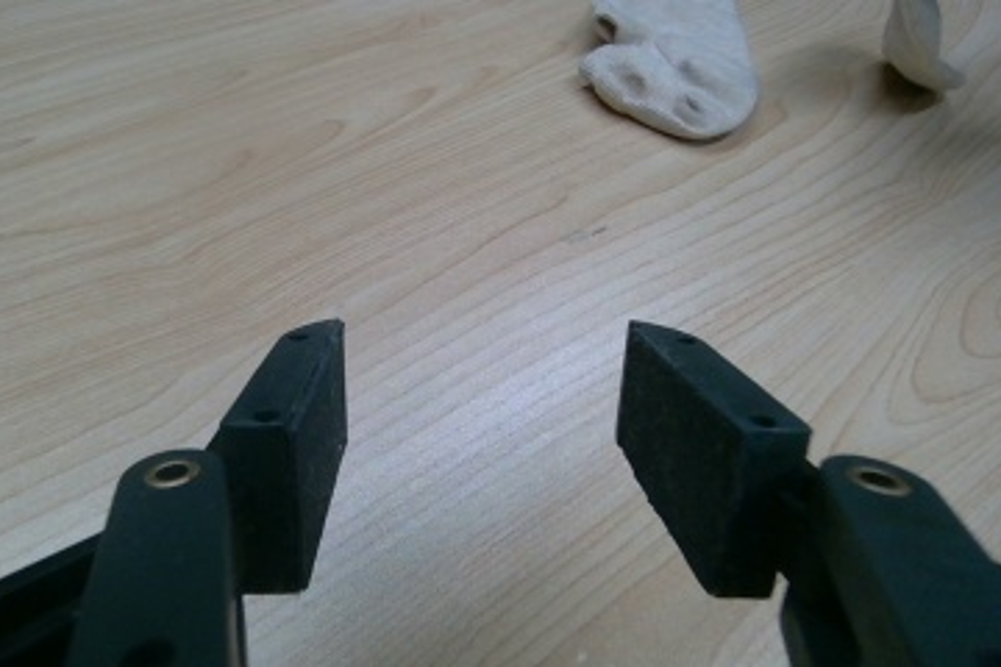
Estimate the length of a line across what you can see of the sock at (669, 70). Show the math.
Physical size ≈ 8.4 cm
Opposite edges: (579, 70), (754, 70)
Size in pixels = 754 - 579 = 175 px
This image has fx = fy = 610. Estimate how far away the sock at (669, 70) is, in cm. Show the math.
Depth = focal length · physical size / size in pixels = 610 · 8.4 / 175 = 29.3 cm
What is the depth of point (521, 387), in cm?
18.2
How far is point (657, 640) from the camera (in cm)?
14.0
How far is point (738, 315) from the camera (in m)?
0.201
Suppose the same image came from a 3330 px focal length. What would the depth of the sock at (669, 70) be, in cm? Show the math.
Depth = focal length · physical size / size in pixels = 3330 · 8.4 / 175 = 159.8 cm
